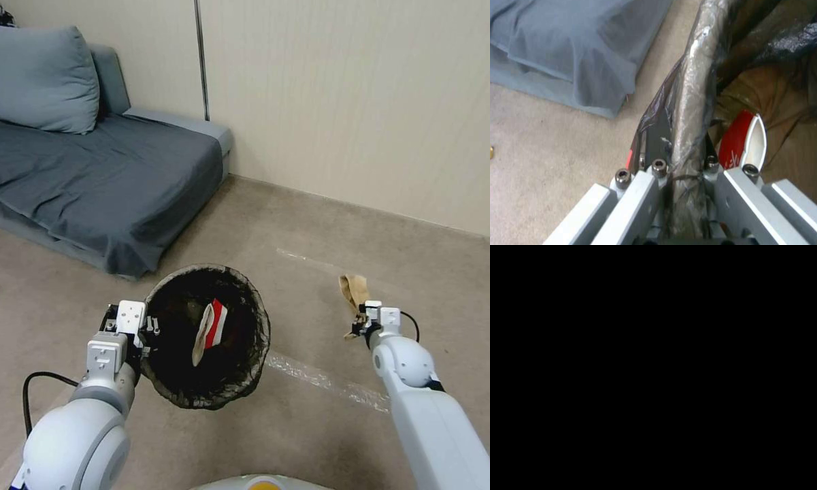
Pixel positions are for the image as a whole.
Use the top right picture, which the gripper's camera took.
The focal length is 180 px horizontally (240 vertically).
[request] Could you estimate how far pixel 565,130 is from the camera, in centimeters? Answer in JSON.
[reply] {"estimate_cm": 64.8}
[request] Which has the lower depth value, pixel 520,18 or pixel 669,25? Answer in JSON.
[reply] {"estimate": "pixel 520,18"}
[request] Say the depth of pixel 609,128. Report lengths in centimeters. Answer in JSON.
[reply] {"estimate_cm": 61.9}
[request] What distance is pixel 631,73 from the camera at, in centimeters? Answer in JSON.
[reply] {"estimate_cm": 48.2}
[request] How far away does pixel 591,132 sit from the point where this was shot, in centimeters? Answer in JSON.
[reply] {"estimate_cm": 62.4}
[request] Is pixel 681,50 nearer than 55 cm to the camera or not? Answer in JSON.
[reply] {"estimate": false}
